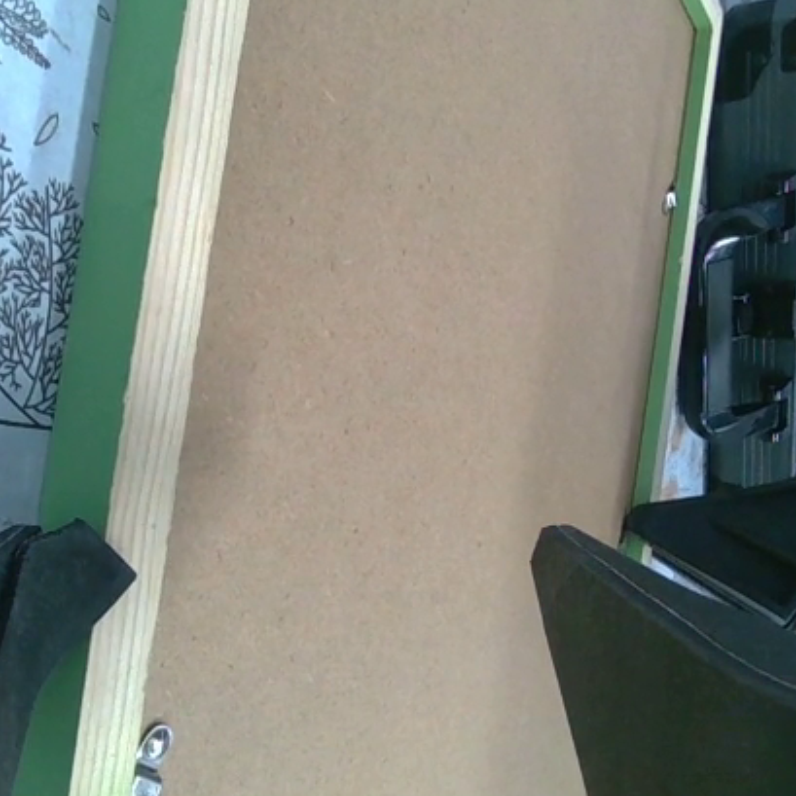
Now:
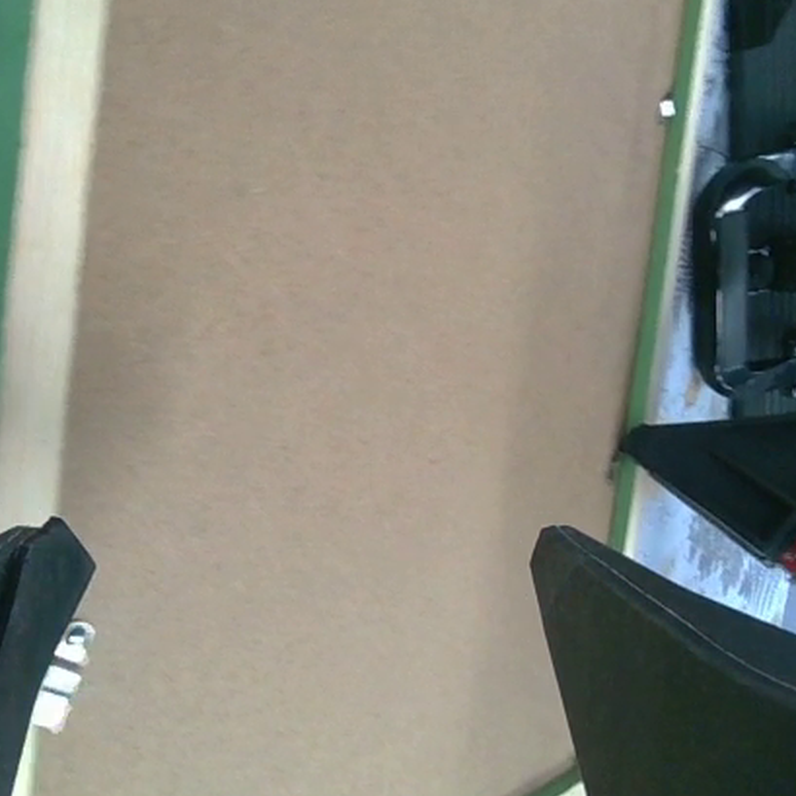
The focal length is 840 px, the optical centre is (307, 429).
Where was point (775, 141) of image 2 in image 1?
[755, 190]
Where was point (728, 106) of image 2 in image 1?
[708, 156]
